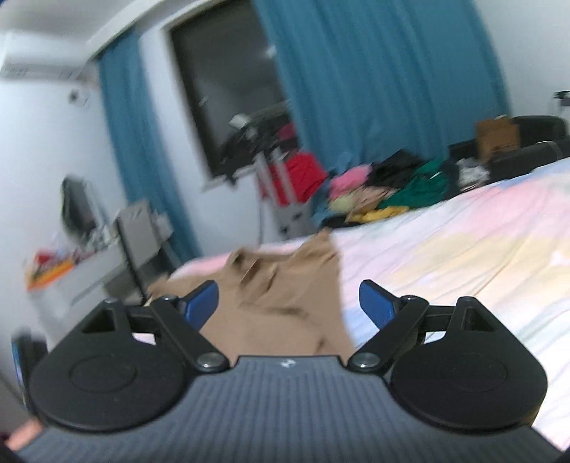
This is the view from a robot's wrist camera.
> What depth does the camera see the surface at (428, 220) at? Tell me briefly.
Depth: 0.61 m.
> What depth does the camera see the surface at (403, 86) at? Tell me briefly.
Depth: 1.44 m.
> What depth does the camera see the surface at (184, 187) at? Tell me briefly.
Depth: 1.96 m.
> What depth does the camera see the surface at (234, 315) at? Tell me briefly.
Depth: 0.49 m.
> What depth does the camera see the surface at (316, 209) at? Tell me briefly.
Depth: 1.61 m.
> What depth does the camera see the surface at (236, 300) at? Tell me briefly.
Depth: 0.54 m.
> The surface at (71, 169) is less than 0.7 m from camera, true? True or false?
false
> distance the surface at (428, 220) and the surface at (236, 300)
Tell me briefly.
Looks like 0.50 m.
